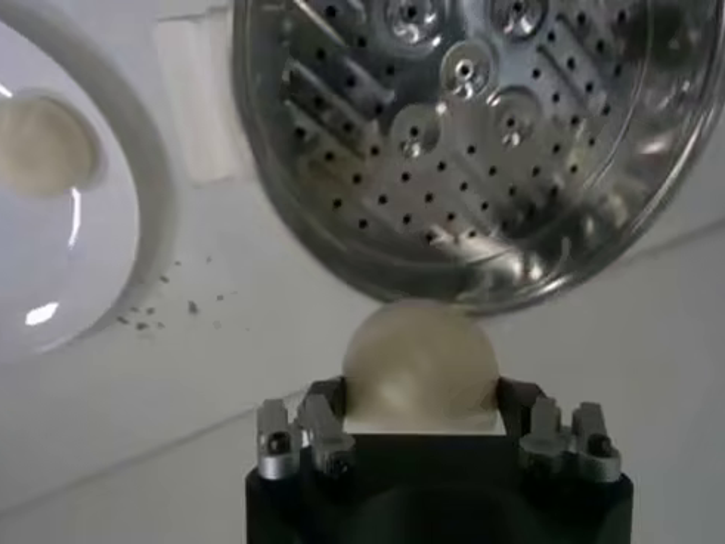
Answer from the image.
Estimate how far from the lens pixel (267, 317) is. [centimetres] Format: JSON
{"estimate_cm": 54.6}
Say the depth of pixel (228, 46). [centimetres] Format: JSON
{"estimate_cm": 23.5}
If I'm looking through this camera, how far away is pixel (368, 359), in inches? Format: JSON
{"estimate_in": 9.1}
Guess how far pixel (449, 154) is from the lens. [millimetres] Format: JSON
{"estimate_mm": 352}
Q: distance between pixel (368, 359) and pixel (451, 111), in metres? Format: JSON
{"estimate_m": 0.198}
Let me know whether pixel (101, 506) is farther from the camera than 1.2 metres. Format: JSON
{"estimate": false}
